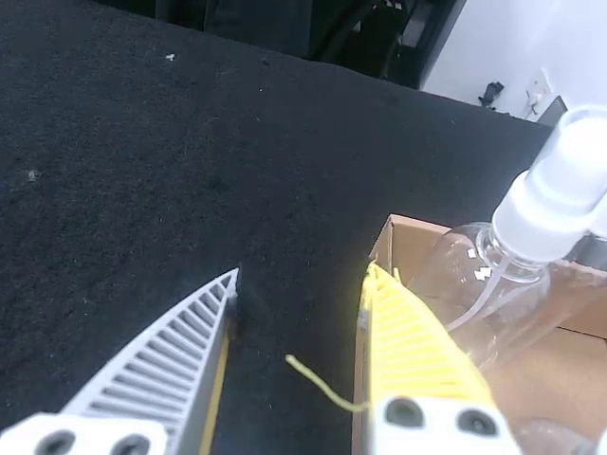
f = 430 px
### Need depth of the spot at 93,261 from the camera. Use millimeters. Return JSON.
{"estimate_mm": 220}

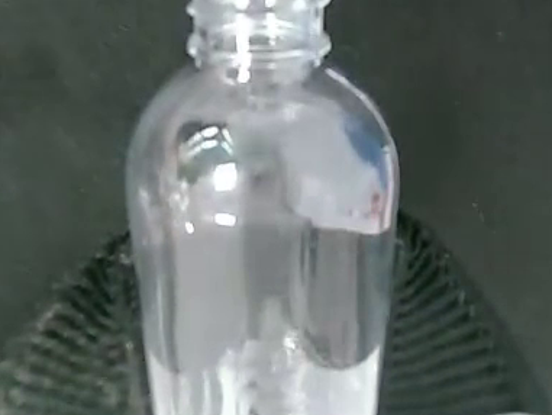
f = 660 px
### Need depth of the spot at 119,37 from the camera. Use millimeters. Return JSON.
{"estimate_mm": 170}

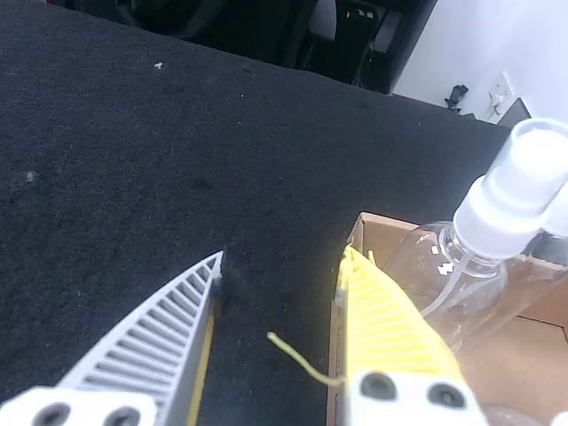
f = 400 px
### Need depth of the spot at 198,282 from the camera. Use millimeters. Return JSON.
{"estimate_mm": 114}

